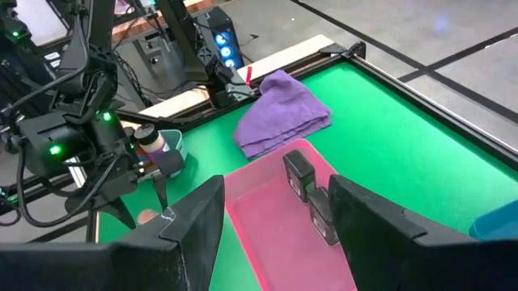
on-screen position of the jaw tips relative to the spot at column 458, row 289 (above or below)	above
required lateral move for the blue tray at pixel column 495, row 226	right
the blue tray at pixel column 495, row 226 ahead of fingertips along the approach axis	208mm
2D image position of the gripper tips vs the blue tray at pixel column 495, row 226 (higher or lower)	higher
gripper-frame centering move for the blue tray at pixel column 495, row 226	right by 323mm and down by 183mm
